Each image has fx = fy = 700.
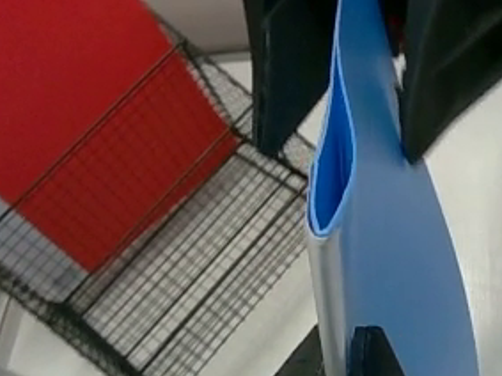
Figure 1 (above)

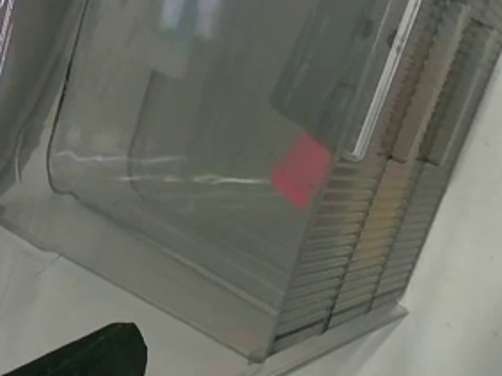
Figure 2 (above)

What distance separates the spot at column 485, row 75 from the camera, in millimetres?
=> 357
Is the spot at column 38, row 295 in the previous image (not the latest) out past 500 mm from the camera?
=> Yes.
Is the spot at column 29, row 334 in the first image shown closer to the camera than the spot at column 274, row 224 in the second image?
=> No.
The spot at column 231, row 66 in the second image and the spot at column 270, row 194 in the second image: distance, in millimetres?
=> 72
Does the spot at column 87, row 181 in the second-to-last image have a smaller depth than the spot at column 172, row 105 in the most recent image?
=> No.
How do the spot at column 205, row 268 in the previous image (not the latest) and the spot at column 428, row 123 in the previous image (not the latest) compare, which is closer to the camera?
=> spot at column 428, row 123 in the previous image (not the latest)
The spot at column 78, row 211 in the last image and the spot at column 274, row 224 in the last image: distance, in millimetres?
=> 97
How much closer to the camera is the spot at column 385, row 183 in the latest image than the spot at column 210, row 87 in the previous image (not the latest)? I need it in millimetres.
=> 407
